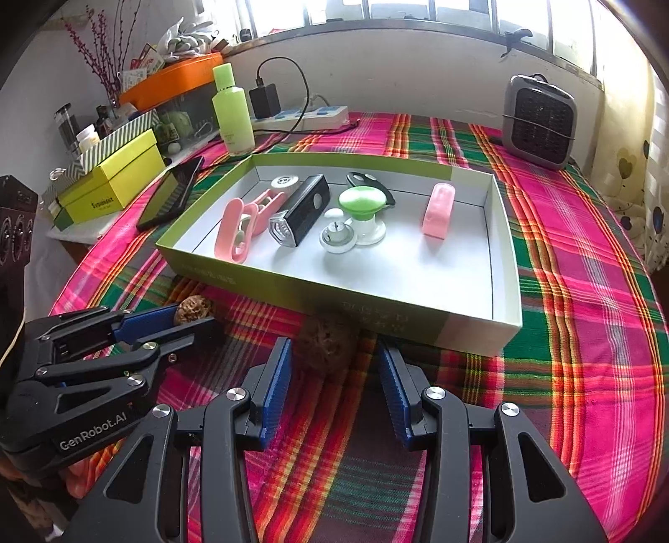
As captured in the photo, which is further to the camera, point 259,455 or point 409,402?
point 259,455

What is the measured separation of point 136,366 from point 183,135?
1.965 ft

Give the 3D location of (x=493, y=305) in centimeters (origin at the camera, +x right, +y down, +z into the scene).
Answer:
(10.1, 1.6, 13.9)

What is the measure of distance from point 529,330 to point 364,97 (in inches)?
22.35

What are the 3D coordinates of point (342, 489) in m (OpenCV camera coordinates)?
(0.005, 0.096, 0.089)

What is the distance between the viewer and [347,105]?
496 mm

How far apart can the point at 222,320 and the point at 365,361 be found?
0.095 metres

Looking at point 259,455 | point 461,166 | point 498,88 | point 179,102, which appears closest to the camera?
point 259,455

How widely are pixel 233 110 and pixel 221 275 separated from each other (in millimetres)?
293

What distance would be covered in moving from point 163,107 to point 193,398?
609 mm

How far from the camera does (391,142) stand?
12.33 inches

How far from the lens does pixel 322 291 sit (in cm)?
12.5

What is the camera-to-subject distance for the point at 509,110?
0.779 feet

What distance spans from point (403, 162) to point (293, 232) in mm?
114

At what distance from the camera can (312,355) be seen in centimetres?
11.7

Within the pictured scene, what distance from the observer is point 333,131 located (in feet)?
1.167

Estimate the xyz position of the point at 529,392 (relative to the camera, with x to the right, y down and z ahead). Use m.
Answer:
(0.108, 0.061, 0.101)

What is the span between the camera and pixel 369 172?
0.218 meters

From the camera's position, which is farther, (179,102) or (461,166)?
(179,102)

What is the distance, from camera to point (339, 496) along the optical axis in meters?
0.087

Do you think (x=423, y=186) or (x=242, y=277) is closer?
(x=242, y=277)

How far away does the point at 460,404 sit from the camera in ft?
0.228

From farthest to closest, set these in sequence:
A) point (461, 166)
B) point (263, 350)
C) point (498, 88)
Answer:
point (498, 88)
point (461, 166)
point (263, 350)
